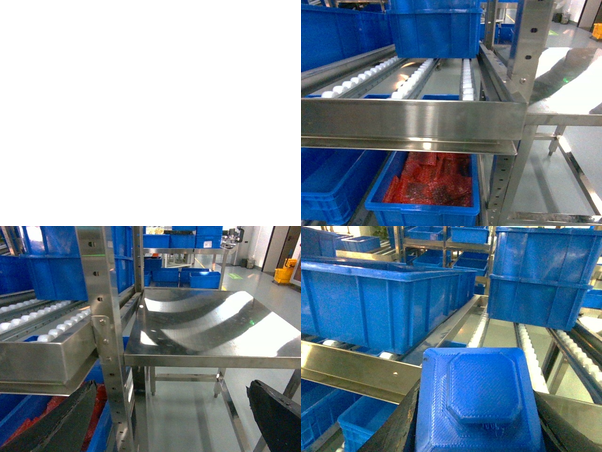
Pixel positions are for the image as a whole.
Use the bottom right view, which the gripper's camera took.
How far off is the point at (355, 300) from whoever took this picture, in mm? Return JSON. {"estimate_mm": 388}
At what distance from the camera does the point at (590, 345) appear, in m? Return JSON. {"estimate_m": 0.623}
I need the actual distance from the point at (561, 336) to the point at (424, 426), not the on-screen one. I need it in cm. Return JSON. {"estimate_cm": 73.1}
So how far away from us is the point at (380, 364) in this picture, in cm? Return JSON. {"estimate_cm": 35.9}
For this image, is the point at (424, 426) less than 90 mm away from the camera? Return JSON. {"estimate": true}
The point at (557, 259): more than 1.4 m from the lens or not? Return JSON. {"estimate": false}
